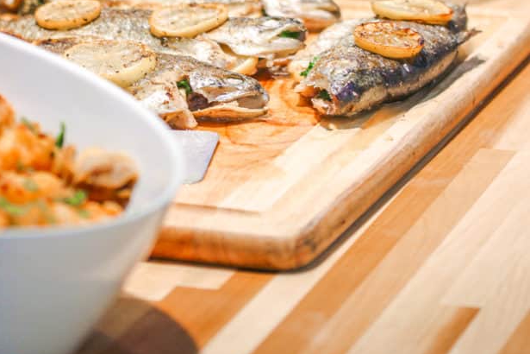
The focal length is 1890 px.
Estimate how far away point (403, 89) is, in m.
1.248
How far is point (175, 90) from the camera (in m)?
1.209
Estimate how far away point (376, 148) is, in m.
1.192
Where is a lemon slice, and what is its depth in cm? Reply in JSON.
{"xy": [114, 60], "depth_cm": 122.9}
